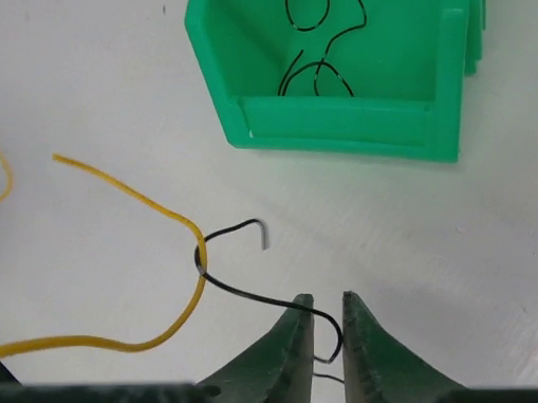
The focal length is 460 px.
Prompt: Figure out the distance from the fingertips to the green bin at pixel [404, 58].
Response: The fingertips are 159 millimetres from the green bin.

